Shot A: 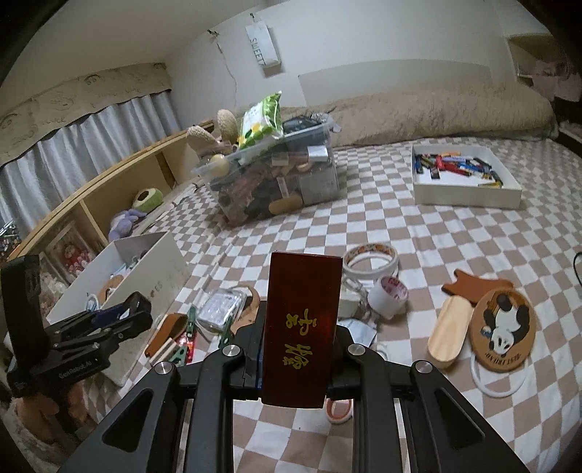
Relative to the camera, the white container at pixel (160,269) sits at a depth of 382mm.
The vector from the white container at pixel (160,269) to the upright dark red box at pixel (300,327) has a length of 405mm.
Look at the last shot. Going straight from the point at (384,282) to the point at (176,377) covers 244mm.
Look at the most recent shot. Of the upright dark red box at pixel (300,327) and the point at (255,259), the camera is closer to the upright dark red box at pixel (300,327).
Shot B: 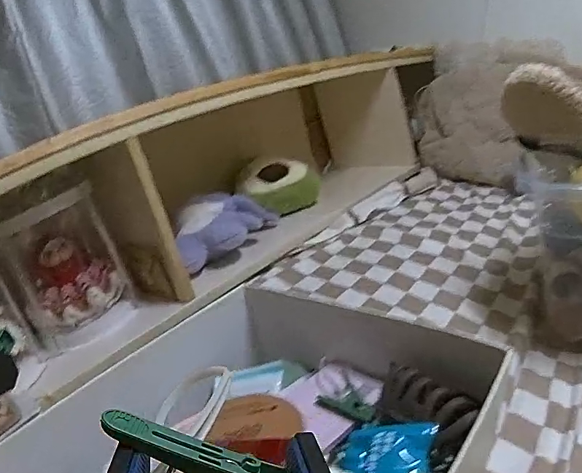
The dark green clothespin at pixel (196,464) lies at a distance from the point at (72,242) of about 621mm.
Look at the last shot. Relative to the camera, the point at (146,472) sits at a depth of 99mm.
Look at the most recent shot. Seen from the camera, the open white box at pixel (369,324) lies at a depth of 359mm.
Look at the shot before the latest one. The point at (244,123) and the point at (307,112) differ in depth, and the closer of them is the point at (244,123).
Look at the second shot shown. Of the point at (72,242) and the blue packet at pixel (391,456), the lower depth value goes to the blue packet at pixel (391,456).
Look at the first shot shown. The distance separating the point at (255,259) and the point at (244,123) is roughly 342mm.
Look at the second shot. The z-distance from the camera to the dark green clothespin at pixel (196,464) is 98mm.
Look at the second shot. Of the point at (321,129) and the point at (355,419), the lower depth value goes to the point at (355,419).
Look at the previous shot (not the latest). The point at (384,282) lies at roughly 254mm from the camera.
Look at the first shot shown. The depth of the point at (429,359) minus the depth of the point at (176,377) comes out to 123mm.
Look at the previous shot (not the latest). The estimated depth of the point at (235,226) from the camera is 619mm.
